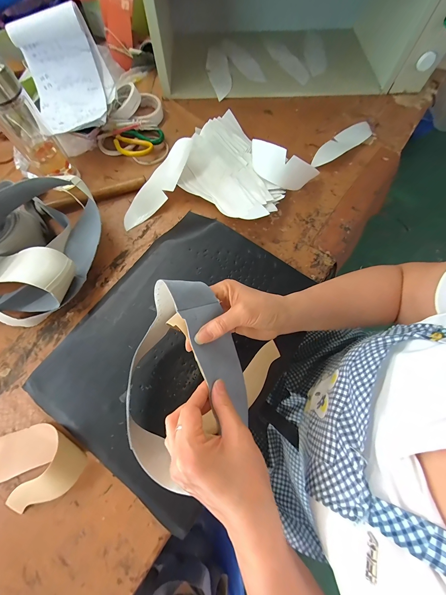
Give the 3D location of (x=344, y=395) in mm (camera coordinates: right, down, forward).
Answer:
(131, 105, 254)

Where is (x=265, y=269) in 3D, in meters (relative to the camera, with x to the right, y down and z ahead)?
(0.076, -0.050, 0.422)

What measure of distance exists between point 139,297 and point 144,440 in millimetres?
215

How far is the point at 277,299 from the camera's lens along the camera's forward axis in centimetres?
29.4

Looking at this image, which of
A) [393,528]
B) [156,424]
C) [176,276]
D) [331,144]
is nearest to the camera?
[393,528]

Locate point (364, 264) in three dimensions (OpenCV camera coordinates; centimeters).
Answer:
(69.9, -16.4, 116.8)

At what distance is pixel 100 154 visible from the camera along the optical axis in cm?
53.7

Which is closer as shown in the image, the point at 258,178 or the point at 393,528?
the point at 393,528

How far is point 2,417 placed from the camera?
1.168 ft

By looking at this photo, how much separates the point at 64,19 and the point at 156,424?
2.446 feet

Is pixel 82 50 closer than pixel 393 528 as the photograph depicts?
No

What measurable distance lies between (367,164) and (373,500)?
0.608 metres

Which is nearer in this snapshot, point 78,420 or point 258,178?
point 78,420

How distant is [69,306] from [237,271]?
305 millimetres

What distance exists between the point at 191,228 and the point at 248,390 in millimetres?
315

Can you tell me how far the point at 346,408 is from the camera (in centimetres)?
24.4

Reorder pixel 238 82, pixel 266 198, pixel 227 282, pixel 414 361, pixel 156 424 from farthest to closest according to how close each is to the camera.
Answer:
pixel 238 82 > pixel 266 198 > pixel 156 424 > pixel 227 282 > pixel 414 361

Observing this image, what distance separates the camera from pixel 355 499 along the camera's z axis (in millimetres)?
194

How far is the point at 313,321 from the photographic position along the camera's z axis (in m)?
0.327

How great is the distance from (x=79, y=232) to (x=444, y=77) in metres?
0.972

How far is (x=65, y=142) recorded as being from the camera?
0.508 m

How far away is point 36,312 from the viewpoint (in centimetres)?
38.8

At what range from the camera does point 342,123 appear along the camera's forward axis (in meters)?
0.585
